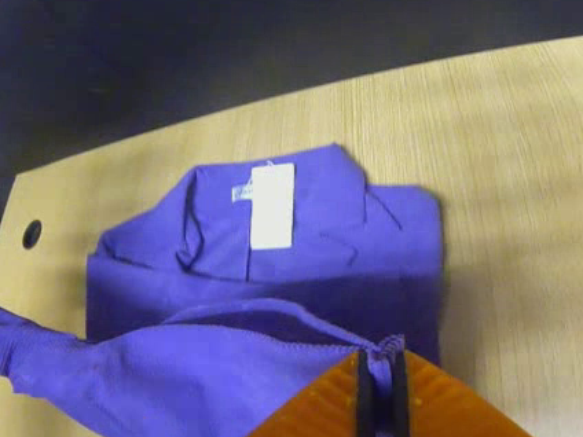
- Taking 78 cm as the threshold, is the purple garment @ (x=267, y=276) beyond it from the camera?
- no
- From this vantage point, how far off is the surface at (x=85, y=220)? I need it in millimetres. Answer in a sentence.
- The range from the camera to the surface at (x=85, y=220) is 569 mm.
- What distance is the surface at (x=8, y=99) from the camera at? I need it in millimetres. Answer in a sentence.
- From the lens, the surface at (x=8, y=99) is about 440 mm away.
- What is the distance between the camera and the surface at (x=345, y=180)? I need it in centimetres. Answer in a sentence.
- The camera is separated from the surface at (x=345, y=180) by 39.9 cm.
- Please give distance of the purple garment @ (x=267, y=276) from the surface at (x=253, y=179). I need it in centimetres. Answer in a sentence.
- The actual distance between the purple garment @ (x=267, y=276) and the surface at (x=253, y=179) is close to 11.9 cm.
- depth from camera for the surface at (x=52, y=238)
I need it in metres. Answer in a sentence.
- The z-distance from the camera to the surface at (x=52, y=238) is 0.592 m.
